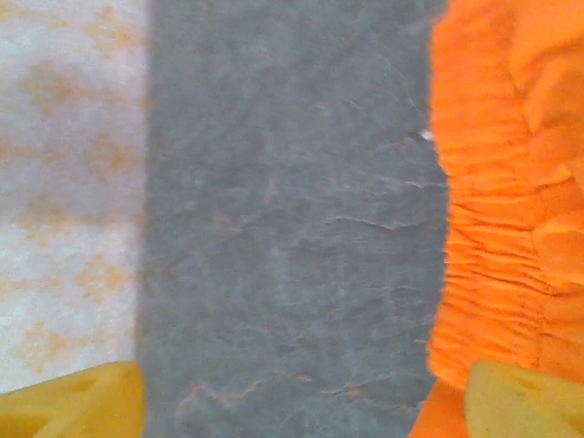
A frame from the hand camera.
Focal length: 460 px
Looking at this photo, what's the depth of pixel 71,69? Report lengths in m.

0.508 m

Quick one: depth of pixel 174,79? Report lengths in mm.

461 mm

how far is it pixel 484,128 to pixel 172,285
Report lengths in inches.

14.7 in

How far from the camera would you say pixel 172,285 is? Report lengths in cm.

46.4 cm

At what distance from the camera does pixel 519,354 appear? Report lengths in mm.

153 mm

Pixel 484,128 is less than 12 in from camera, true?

yes

